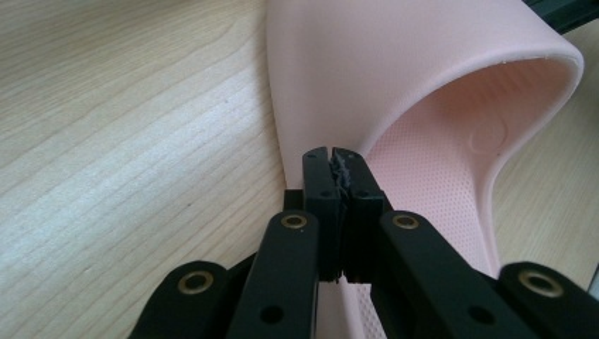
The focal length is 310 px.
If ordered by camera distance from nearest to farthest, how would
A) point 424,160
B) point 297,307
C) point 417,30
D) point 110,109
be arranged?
point 297,307
point 417,30
point 110,109
point 424,160

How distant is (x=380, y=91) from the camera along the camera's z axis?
0.317 feet

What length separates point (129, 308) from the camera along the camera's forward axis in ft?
0.364

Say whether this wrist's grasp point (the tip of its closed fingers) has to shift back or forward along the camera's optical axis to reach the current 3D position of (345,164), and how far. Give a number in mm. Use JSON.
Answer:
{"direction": "back", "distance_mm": 18}

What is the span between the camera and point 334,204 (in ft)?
0.263

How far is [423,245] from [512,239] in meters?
0.158

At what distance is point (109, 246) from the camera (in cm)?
11.3

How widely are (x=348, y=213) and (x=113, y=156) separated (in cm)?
9.6

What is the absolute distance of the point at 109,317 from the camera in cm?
10.8

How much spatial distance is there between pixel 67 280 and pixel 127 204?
0.104 feet

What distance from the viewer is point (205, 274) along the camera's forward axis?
0.061m

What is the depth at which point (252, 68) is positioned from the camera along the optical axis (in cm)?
15.0

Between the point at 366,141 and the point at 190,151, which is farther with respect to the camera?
the point at 190,151

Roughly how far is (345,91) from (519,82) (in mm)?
71

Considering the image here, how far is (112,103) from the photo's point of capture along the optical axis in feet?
0.408

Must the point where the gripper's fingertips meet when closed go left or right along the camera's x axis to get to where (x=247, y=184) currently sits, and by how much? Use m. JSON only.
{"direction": "left", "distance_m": 0.032}

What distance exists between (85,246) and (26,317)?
0.026 metres

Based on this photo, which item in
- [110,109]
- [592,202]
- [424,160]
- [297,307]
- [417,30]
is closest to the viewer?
[297,307]

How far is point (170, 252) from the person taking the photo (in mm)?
120

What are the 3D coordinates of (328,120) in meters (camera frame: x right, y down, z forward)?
(0.011, -0.018, 0.114)

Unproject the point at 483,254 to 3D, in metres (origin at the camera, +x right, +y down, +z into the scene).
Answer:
(0.104, 0.048, 0.171)

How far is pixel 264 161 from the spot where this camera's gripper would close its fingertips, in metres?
0.039

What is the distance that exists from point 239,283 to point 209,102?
9.6 cm

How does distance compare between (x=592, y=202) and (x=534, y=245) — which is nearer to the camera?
(x=534, y=245)

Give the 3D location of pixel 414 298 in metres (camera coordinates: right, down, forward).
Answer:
(0.021, 0.024, 0.056)

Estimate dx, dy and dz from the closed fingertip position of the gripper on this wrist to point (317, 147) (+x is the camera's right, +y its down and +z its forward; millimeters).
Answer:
(-3, -16, 5)
